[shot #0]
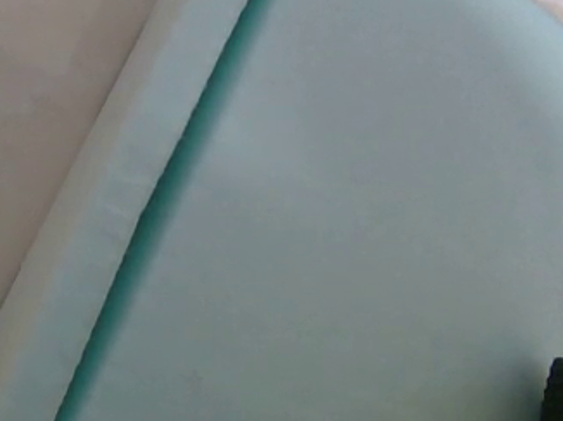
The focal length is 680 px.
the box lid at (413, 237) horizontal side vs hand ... right
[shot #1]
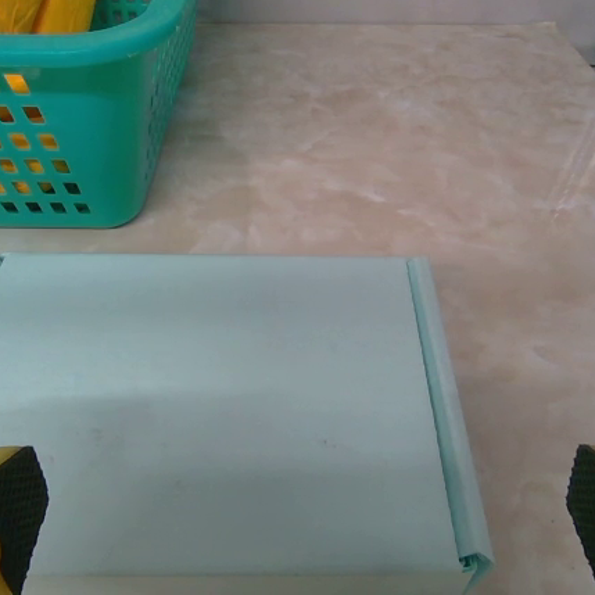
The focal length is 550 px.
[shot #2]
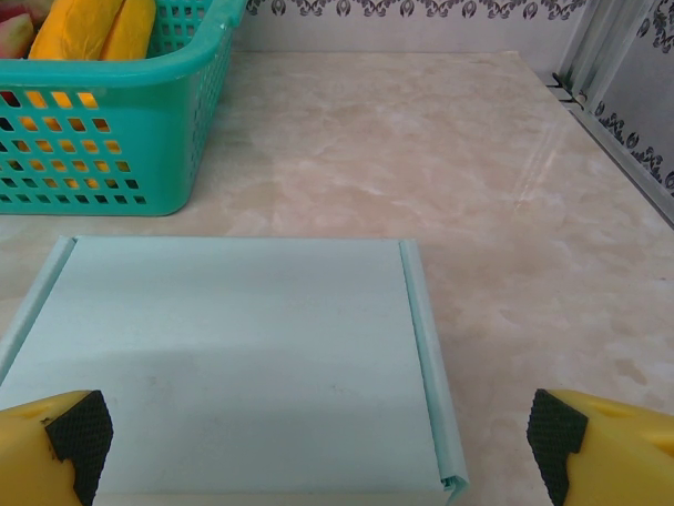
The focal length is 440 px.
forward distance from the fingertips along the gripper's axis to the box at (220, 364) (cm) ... 4.6
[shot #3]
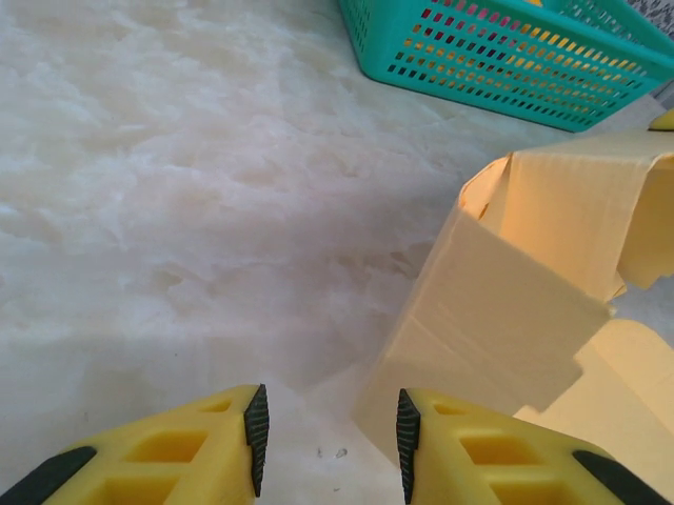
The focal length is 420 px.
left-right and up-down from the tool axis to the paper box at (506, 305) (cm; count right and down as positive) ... +4.4, -1.5
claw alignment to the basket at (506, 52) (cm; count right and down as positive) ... +14.7, -7.4
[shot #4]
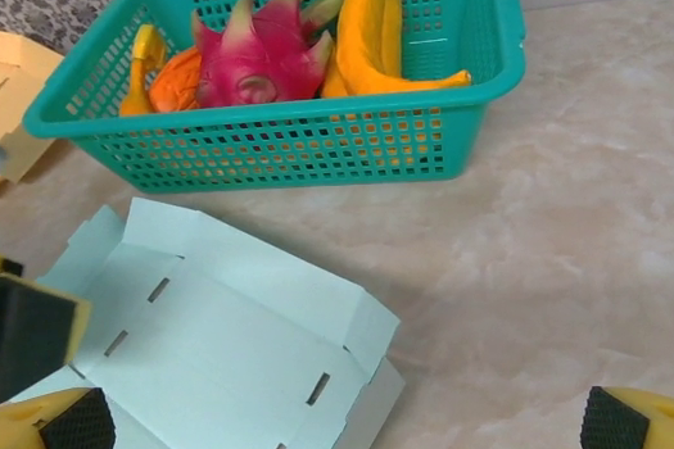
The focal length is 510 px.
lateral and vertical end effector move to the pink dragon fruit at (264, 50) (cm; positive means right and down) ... -6.1, -2.3
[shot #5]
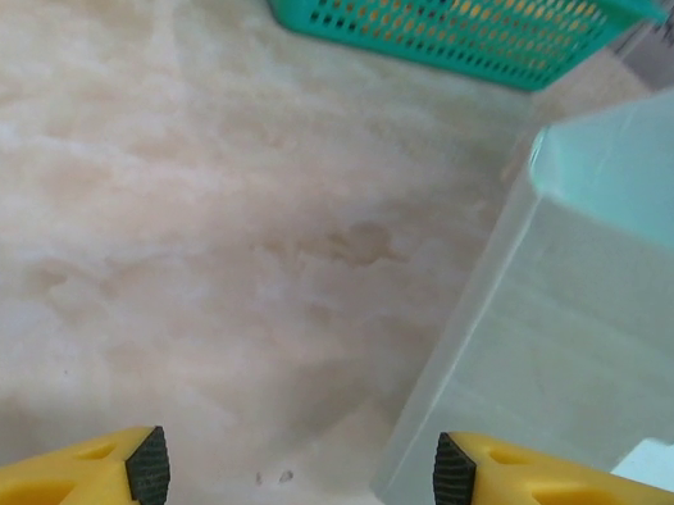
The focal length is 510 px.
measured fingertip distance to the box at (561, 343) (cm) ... 5.8
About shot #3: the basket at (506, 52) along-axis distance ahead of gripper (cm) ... 32.2
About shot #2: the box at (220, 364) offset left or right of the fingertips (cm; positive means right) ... -3.4
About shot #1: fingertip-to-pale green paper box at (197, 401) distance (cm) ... 6.4
